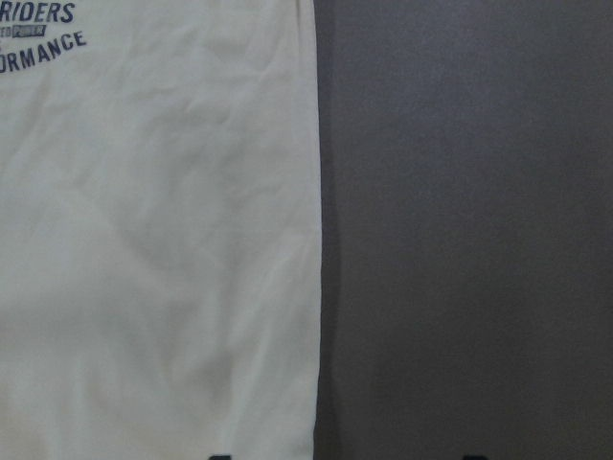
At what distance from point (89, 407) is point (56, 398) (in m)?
0.016

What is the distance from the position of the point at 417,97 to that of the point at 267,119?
0.073 meters

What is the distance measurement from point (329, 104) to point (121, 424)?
0.558ft

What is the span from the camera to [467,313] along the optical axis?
0.189m

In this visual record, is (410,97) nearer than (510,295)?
No

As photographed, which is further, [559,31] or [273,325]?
[559,31]

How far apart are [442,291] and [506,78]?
108 millimetres

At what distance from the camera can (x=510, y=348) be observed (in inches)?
7.27

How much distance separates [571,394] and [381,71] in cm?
16.6

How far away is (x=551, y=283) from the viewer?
189 millimetres

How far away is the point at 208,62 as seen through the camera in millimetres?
227

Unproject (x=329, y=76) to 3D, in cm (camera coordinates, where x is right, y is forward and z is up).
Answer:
(1.1, 22.0, 7.6)

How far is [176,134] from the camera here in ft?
0.713

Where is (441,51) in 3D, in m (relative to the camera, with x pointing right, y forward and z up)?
(0.066, 0.218, 0.087)

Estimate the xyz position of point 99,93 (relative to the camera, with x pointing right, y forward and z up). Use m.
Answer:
(-0.105, 0.223, 0.068)

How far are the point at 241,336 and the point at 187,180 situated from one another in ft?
0.256

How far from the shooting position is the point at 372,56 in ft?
0.724

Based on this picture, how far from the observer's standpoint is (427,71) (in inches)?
8.52

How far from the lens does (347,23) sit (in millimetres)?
226

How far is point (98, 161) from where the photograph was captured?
21.5 centimetres

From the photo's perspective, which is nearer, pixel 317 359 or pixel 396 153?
pixel 317 359
